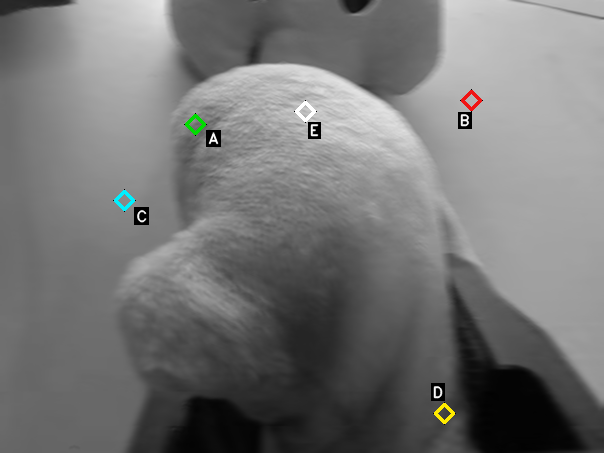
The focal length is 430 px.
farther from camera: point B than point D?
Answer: Yep.
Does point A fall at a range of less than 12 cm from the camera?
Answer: Yep.
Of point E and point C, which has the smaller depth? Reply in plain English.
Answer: Comparing point E and point C, the smaller distance from the camera belongs to point E.
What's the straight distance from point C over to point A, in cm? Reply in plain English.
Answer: The straight-line distance between point C and point A is 6.1 cm.
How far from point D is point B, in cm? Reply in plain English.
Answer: Between point B and point D, the distance is 13.4 cm.
